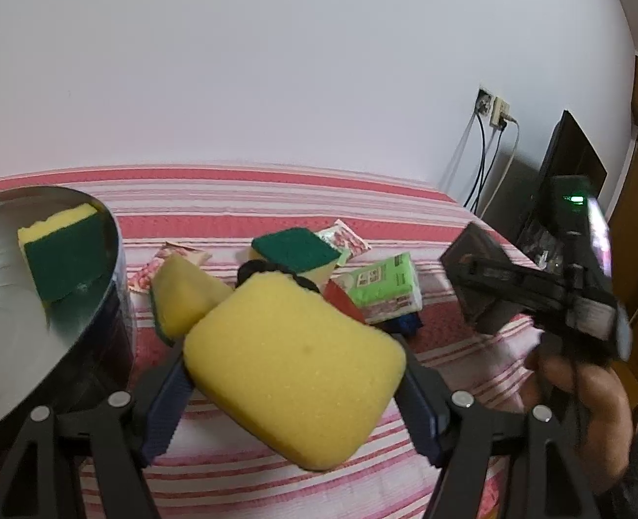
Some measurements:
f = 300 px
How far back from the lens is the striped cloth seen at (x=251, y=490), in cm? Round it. 12 centimetres
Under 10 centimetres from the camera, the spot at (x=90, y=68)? no
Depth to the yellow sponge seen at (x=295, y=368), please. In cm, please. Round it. 9 centimetres
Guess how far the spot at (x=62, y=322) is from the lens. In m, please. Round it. 0.16 metres
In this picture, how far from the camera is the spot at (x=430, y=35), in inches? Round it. 21 inches
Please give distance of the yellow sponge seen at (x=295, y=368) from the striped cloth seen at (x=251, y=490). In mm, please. 100 millimetres
